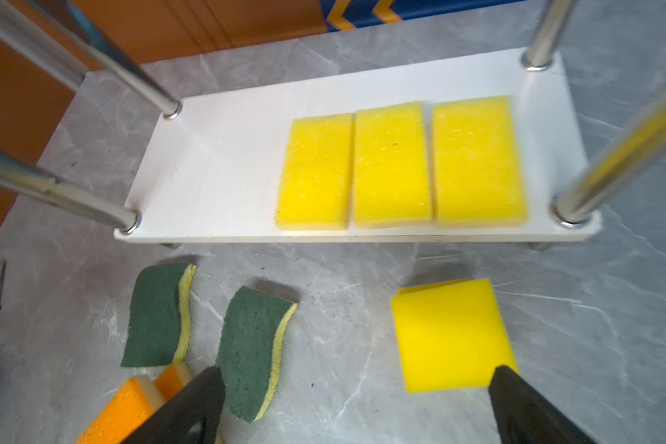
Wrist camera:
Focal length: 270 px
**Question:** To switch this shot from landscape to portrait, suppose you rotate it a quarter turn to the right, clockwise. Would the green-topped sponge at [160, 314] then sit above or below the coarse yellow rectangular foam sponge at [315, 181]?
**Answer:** above

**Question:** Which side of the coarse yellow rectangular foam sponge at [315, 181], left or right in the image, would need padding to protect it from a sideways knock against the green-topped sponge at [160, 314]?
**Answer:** left

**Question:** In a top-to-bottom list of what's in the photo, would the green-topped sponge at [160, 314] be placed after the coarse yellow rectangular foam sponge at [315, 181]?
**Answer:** yes

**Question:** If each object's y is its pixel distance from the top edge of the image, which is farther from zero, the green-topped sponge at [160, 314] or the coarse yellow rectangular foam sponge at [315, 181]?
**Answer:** the green-topped sponge

